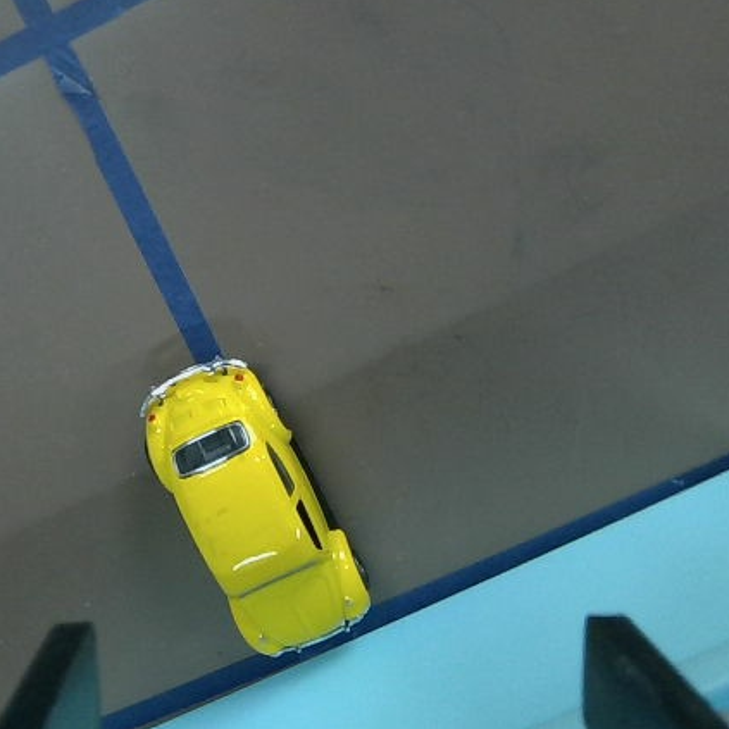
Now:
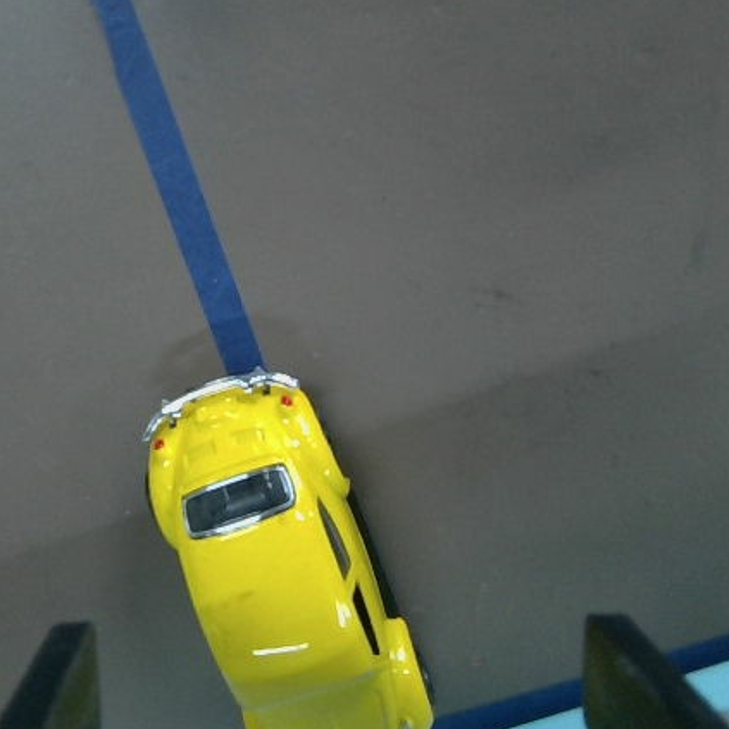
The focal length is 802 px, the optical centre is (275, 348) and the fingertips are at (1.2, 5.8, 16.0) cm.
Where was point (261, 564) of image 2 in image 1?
[230, 489]
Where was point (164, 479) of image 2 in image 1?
[158, 442]
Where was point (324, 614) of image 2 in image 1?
[277, 520]
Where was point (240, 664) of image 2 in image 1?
[222, 563]
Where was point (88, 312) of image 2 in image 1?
[92, 329]
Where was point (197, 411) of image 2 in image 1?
[176, 391]
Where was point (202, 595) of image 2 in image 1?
[191, 515]
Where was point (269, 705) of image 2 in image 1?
[249, 595]
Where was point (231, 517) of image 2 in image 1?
[207, 461]
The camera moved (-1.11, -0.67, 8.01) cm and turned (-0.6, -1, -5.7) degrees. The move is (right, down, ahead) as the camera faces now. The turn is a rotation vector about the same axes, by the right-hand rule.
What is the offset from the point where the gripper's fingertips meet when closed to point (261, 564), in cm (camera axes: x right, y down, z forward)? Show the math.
Match in image 1: (230, 489)
Lens distortion: small
Without the rotation = (230, 489) rotated by (0.6, 1, 5.7) degrees = (231, 476)
Disparity in y = 476 − 564 = -88 px
Pixels from centre = 476 − 348 = 128 px
Depth = (focal length × move down − pixels from centre × move ahead) ÷ disparity = (802 × (-0.67) − 128 × 8.01) ÷ (-88) = (-537.34 − 1025.28) ÷ (-88) = -1562.62 ÷ (-88) = 17.8 cm
Right of the camera = (x − centre x) × depth ÷ focal length = (261 − 275) × 17.8 ÷ 802 = -0.3 cm
Down from the camera = (y − centre y) × depth ÷ focal length = (564 − 348) × 17.8 ÷ 802 = 4.8 cm
Offset = (right, down, depth) − fingertips = (-0.3, 4.8, 17.8) − (1.2, 5.8, 16.0) = (-1.5, -1.0, 1.8) cm
Is that point where the fingertips would close? no
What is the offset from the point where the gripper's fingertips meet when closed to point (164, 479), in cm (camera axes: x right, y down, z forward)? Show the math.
Match in image 1: (158, 442)
Lens distortion: small
Without the rotation = (158, 442) rotated by (0.6, 1, 5.7) degrees = (164, 422)
Disparity in y = 422 − 479 = -57 px
Pixels from centre = 422 − 348 = 74 px
Depth = (focal length × move down − pixels from centre × move ahead) ÷ disparity = (802 × (-0.67) − 74 × 8.01) ÷ (-57) = (-537.34 − 592.74) ÷ (-57) = -1130.08 ÷ (-57) = 19.8 cm
Right of the camera = (x − centre x) × depth ÷ focal length = (164 − 275) × 19.8 ÷ 802 = -2.7 cm
Down from the camera = (y − centre y) × depth ÷ focal length = (479 − 348) × 19.8 ÷ 802 = 3.2 cm
Offset = (right, down, depth) − fingertips = (-2.7, 3.2, 19.8) − (1.2, 5.8, 16.0) = (-3.9, -2.6, 3.8) cm
Is that point where the fingertips would close? no
